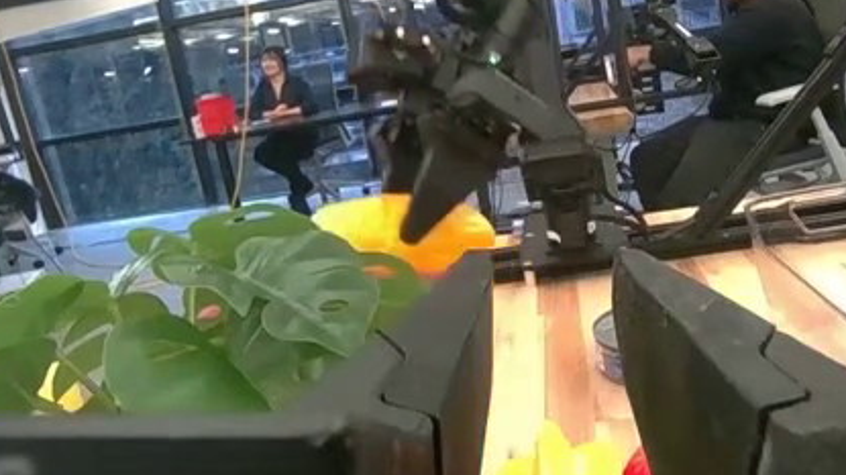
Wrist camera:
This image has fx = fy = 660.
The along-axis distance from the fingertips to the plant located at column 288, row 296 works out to 9 centimeters.
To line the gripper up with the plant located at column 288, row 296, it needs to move 8 centimeters to the left.
